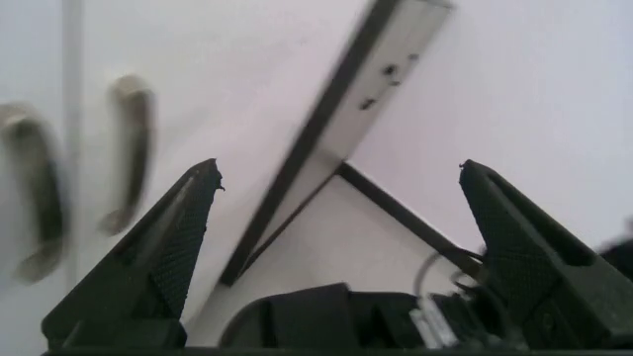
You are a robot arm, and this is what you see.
What is the depth value of the point at (605,166) in feet?
=> The camera sees the point at (605,166) at a depth of 3.1 ft.
What is the direct line distance between the point at (421,190) and the point at (349,248) in feet?
=> The point at (421,190) and the point at (349,248) are 1.2 ft apart.
How do the point at (394,217) and the point at (349,248) compare, which is closer to the camera?
=> Measured from the camera, the closer of the point at (394,217) and the point at (349,248) is the point at (349,248).
Let me know the depth of the point at (420,208). In feet, please.
=> The range from the camera to the point at (420,208) is 4.1 ft.
